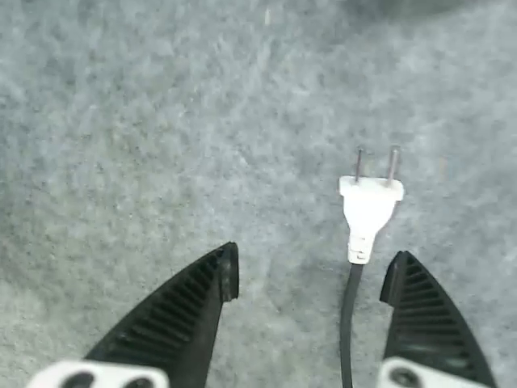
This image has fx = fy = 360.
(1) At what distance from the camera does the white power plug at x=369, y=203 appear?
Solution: approximately 15.1 cm
